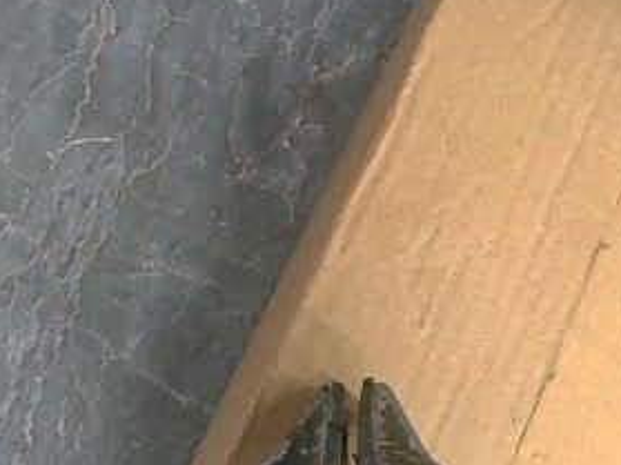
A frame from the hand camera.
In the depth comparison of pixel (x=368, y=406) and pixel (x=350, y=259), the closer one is pixel (x=368, y=406).
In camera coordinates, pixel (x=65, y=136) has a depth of twenty-four centimetres.
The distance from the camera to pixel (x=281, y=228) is twenty-five centimetres.
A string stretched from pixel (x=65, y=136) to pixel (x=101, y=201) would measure two centimetres.
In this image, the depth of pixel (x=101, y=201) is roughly twenty-four centimetres.
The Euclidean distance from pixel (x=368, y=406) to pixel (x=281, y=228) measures twelve centimetres.
